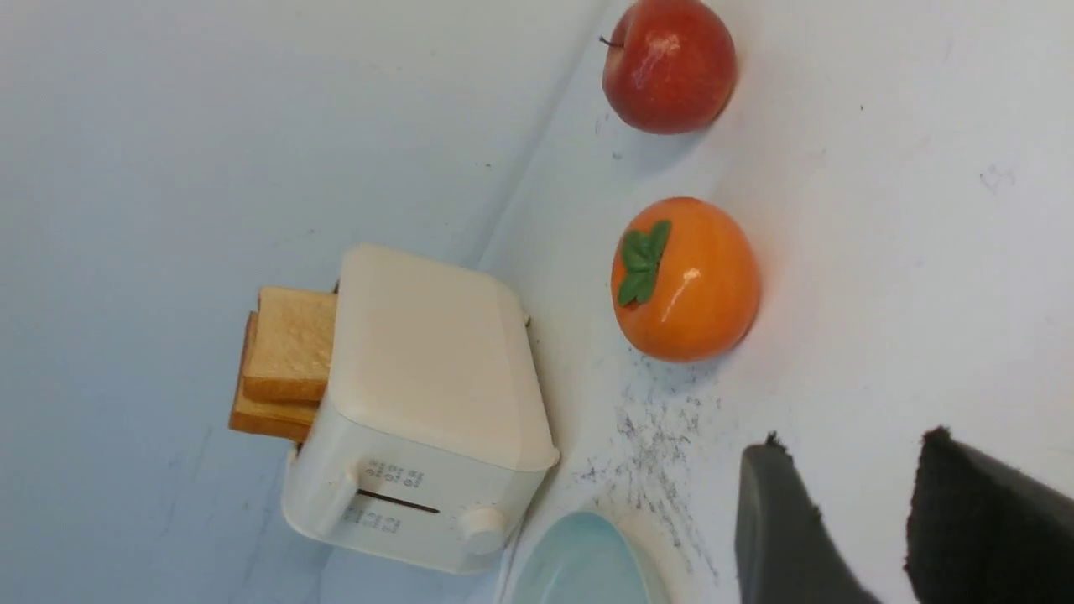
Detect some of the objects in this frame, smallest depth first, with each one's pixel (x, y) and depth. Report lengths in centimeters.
1. orange persimmon: [685, 280]; 35.9 cm
2. red apple: [670, 66]; 43.6 cm
3. light blue bowl: [583, 558]; 46.2 cm
4. white toaster: [429, 443]; 48.0 cm
5. bread slice: [290, 360]; 51.1 cm
6. bread slice: [292, 420]; 51.4 cm

